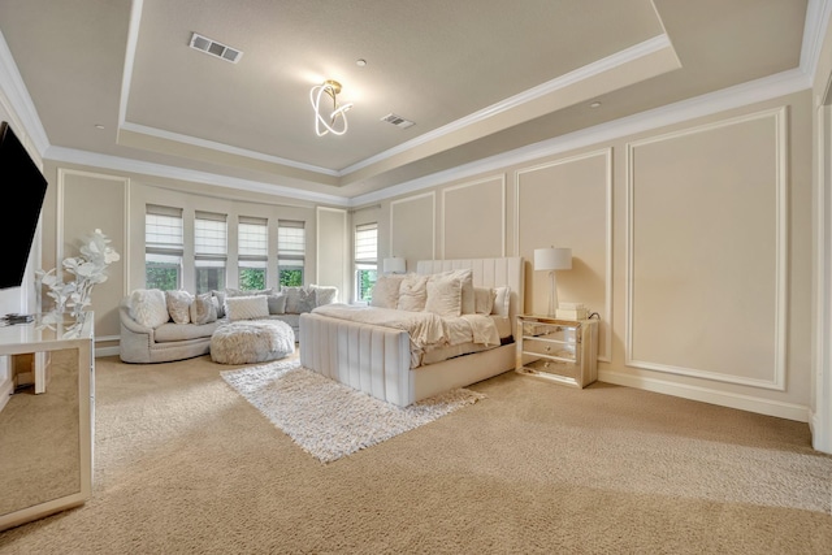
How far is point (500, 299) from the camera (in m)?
4.086
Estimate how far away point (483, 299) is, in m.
4.039
